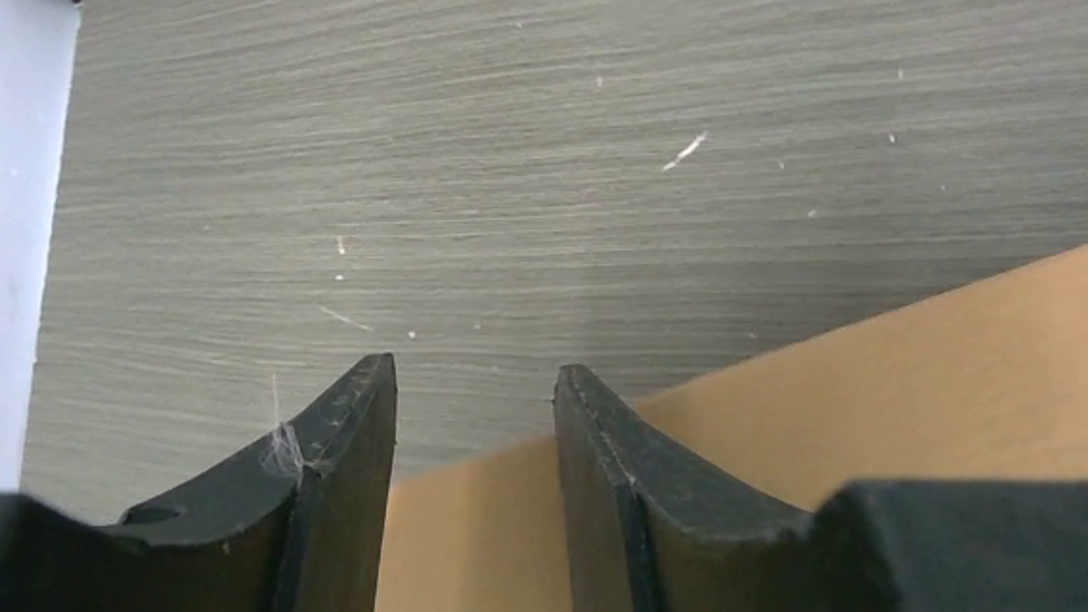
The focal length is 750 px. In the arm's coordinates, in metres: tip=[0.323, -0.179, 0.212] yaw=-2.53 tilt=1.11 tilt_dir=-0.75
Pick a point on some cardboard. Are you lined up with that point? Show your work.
Cardboard: pixel (957, 385)
Where the gripper would land if lowered vertically: (647, 398)
Offset right in the picture: about 0.088 m
Offset up in the picture: about -0.003 m
Picture right, in the arm's axes = (cos(yaw), sin(yaw)) = (cos(-2.53), sin(-2.53)) = (-0.819, -0.574)
Picture up, in the arm's axes = (-sin(yaw), cos(yaw)) = (0.574, -0.819)
Move = offset right * picture right + offset up * picture up = 0.088 * (-0.819, -0.574) + (-0.003) * (0.574, -0.819) = (-0.074, -0.048) m
New position = tip + move = (0.323, -0.179) + (-0.074, -0.048) = (0.249, -0.227) m
Length of the move = sqrt((-0.074)^2 + (-0.048)^2) = 0.088 m
Lined up (within 0.02 m)? 0.088 >= 0.02, so no
